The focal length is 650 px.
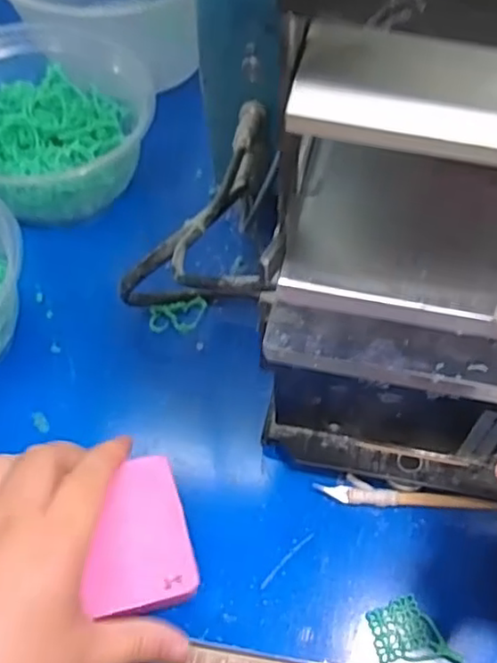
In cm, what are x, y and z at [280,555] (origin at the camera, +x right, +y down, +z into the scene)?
(1.6, 11.4, 31.6)

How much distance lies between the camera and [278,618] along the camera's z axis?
11.69 inches

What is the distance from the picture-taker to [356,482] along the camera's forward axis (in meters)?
0.34

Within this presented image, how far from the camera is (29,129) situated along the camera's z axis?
0.43 m

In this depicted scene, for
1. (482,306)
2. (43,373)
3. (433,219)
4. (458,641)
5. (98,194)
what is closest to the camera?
(482,306)

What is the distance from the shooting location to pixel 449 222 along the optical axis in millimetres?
231

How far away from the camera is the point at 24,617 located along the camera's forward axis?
0.24 metres

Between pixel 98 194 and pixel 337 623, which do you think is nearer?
pixel 337 623

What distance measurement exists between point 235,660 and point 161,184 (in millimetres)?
308

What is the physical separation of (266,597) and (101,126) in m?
0.31

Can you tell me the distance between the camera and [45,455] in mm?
304

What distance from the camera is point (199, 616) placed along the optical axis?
29.9cm

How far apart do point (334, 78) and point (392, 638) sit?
244 millimetres

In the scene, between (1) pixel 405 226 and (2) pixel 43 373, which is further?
(2) pixel 43 373

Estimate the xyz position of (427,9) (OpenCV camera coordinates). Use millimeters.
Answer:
(39, -69, 148)

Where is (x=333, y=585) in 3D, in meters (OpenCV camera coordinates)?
(0.042, 0.126, 0.303)

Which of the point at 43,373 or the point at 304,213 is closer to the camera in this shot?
the point at 304,213

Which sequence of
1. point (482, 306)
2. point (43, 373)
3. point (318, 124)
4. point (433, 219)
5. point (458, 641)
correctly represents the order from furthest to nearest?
1. point (43, 373)
2. point (458, 641)
3. point (433, 219)
4. point (482, 306)
5. point (318, 124)

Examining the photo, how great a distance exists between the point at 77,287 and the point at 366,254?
0.24 m

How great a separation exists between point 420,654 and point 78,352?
253 mm

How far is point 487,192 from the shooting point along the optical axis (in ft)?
0.79

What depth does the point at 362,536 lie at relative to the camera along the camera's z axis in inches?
12.48

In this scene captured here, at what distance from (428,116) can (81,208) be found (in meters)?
0.30
